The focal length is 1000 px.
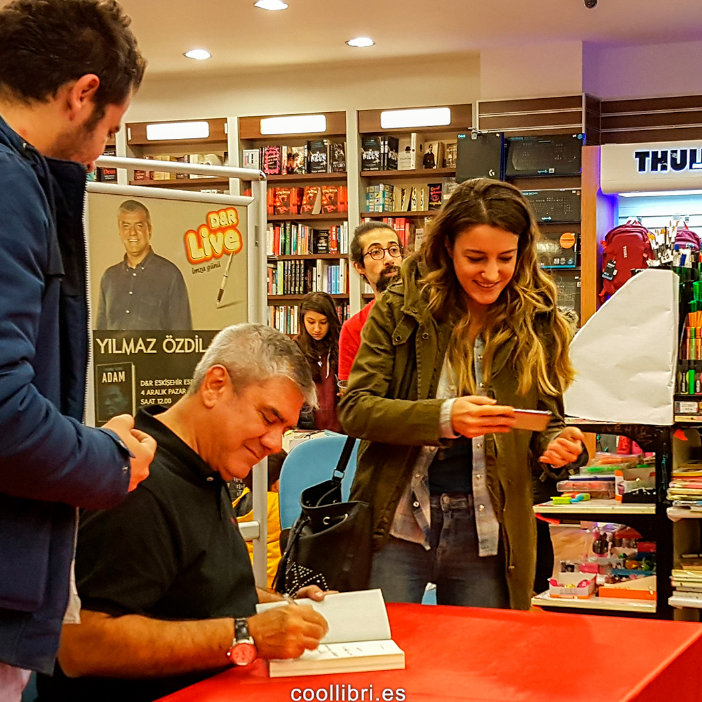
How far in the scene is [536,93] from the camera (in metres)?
8.21

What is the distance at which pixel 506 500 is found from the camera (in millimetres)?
2396

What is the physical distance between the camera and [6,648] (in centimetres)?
124

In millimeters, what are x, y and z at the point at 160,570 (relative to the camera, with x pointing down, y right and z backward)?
(359, -311, -1629)

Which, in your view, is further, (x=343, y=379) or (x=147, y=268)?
(x=343, y=379)

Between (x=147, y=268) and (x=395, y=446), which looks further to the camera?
(x=147, y=268)

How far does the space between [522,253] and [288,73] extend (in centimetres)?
704

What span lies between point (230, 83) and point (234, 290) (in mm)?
6366

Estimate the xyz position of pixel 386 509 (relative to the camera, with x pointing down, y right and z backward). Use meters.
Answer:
(0.38, 0.08, -2.36)

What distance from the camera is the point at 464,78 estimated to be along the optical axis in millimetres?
8693

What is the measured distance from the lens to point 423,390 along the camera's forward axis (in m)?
2.47

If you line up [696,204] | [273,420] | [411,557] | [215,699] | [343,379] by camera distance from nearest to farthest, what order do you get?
[215,699] → [273,420] → [411,557] → [343,379] → [696,204]

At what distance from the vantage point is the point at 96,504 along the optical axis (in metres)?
1.28

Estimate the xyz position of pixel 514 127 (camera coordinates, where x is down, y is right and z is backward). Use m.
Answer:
(-1.83, 1.34, -8.20)

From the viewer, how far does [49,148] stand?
133 cm

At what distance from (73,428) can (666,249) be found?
3.85 metres

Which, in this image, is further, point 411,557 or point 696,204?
point 696,204

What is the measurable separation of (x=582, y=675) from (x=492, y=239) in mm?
1145

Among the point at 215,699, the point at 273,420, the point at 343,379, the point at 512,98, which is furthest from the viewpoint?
the point at 512,98

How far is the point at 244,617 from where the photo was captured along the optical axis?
68.8 inches

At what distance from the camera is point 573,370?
2.58 meters

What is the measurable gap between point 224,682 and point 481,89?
7.49 metres

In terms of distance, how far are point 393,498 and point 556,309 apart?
654 millimetres
